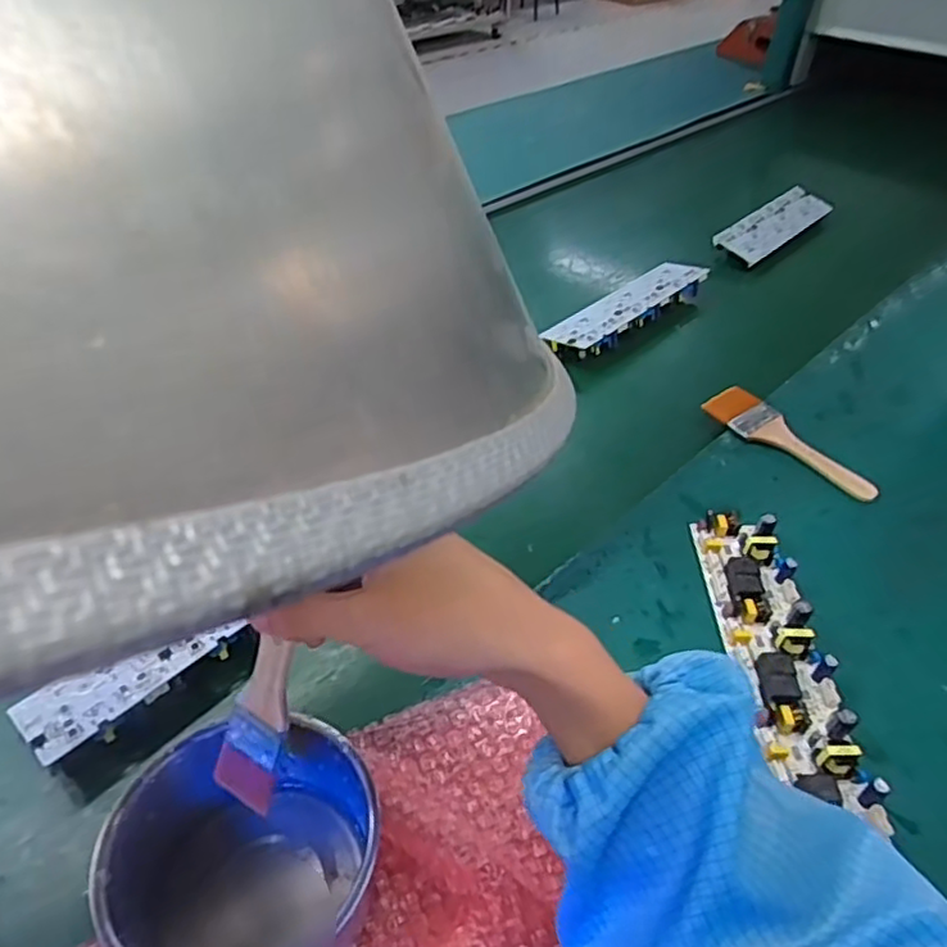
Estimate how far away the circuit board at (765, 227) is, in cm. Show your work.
Edges: (728, 254), (815, 195)
Real size ≈ 14.1 cm
Apparent size = √((815 − 728)² + (254 − 195)²) = 105 px
Focal length ≈ 730 px
Distance = focal length × real size ÷ apparent size = 730 × 14.1 ÷ 105 = 98.0 cm
